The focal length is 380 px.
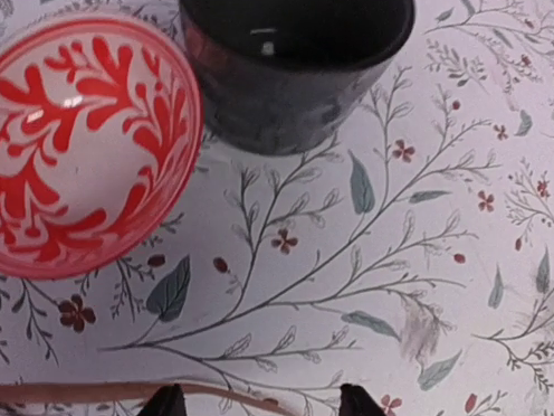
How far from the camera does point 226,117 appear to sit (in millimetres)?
158

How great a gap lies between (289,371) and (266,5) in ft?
0.61

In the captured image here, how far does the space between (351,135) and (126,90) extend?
0.395 feet

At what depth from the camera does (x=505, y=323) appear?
19.3 centimetres

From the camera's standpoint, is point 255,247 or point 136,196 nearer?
point 136,196

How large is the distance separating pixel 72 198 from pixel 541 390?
295mm

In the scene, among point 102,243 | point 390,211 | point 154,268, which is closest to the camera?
point 102,243

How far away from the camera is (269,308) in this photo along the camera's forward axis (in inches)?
6.98

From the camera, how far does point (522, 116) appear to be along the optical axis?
0.23m

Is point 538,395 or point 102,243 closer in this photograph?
point 102,243

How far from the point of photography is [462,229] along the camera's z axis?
0.20 meters

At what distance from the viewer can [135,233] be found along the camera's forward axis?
0.12 metres

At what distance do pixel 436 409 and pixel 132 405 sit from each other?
0.517ft

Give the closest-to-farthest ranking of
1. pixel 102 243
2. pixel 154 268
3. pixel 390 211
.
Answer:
pixel 102 243
pixel 154 268
pixel 390 211

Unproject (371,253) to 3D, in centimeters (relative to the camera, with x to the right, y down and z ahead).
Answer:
(4.9, 2.3, 19.1)

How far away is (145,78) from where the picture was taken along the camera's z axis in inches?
6.25

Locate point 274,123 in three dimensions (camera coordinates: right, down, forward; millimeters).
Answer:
(-1, -33, 149)

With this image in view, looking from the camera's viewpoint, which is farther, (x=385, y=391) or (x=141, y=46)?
(x=385, y=391)

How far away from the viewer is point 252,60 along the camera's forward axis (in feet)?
0.35

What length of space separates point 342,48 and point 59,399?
227 mm

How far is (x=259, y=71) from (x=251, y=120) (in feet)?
0.13

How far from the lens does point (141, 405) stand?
0.16 metres

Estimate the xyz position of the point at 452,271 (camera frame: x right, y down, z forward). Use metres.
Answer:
(0.098, 0.035, 0.195)
